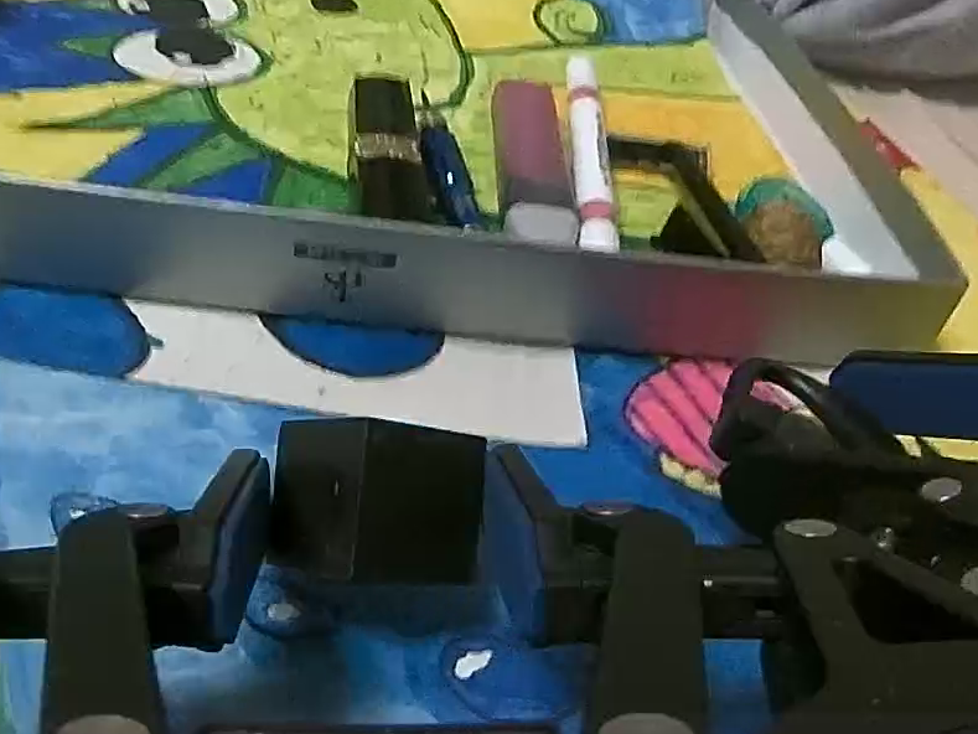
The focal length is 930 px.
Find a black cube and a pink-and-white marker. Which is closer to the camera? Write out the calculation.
Black cube: pixel (376, 505), depth ≈ 13.7 cm
Pink-and-white marker: pixel (583, 89), depth ≈ 33.8 cm
Comparison: 13.7 < 33.8
Closer: black cube
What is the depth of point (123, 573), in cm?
8.4
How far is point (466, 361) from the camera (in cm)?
23.4
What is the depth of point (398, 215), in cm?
24.4
